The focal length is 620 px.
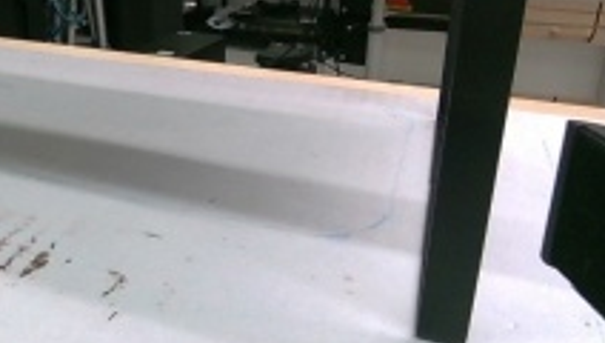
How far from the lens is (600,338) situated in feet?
0.73

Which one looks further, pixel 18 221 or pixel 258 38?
pixel 258 38

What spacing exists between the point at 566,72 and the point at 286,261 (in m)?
1.71

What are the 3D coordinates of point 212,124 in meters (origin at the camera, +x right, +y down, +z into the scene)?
(-0.054, -0.028, 0.368)

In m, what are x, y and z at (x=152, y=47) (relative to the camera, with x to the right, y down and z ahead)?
(-0.617, -0.510, 2.467)

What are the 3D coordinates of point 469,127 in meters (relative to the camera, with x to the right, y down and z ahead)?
(0.044, -0.013, 0.178)

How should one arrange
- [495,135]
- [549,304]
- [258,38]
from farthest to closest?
1. [258,38]
2. [549,304]
3. [495,135]

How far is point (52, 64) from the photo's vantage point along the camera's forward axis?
0.47 metres

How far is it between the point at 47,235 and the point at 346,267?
4.72 inches

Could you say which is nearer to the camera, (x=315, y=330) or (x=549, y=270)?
(x=315, y=330)

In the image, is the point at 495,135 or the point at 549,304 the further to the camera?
the point at 549,304

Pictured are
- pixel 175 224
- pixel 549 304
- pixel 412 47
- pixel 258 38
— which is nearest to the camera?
pixel 549 304

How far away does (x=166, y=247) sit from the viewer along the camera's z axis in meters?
0.25

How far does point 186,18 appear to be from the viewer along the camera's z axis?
318.9 centimetres

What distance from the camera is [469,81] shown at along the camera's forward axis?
17.3 centimetres

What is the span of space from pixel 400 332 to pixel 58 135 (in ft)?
0.72

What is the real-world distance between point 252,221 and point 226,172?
0.05 m

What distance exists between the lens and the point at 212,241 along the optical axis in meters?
0.25

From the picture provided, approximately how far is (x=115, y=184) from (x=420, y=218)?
0.14 m

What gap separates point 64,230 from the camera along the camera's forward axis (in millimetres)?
249

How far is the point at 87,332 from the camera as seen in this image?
0.20 meters

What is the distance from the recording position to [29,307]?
0.20 metres

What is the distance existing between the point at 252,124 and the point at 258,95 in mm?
53
